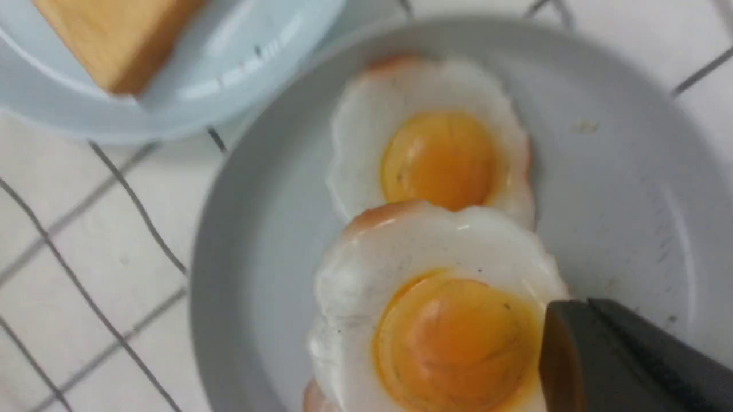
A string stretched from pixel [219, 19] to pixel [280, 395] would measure 143 mm.
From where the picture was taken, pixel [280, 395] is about 206 mm away.
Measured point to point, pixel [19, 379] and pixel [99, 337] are 43 mm apart.
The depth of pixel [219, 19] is 185 mm.
